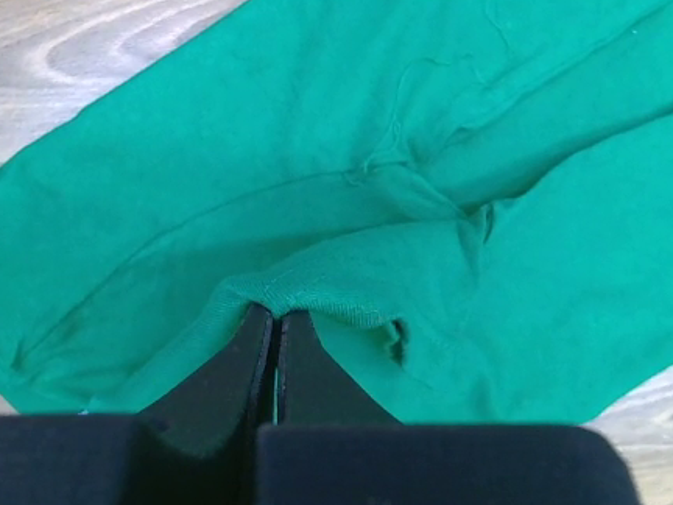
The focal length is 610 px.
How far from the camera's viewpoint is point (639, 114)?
0.915 ft

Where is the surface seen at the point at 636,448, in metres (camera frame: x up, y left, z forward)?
(-0.095, -0.146, 0.306)

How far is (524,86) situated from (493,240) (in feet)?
0.225

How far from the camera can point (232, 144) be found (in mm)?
260

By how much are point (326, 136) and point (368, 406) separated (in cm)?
19.3

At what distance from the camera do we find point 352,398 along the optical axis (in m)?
0.086

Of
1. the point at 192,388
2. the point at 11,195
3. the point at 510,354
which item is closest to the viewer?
the point at 192,388

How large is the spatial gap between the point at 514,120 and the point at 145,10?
0.169 m

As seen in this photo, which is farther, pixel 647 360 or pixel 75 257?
pixel 647 360

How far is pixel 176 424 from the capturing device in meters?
0.075

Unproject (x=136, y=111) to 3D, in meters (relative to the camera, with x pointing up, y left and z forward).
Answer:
(0.060, 0.085, 0.253)

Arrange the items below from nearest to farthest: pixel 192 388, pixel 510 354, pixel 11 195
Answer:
pixel 192 388 < pixel 11 195 < pixel 510 354

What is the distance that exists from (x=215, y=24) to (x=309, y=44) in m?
0.041

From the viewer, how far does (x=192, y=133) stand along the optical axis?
25.7 cm

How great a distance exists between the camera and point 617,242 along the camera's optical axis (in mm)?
281

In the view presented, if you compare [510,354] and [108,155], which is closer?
[108,155]

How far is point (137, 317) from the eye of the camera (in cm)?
26.4

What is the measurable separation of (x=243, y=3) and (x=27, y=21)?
9.4 cm

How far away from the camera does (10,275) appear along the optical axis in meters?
0.248

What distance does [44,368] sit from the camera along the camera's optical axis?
25.8cm

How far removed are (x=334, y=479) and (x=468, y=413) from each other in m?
0.263

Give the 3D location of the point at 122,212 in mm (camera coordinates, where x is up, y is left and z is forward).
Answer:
(17, 92, 256)
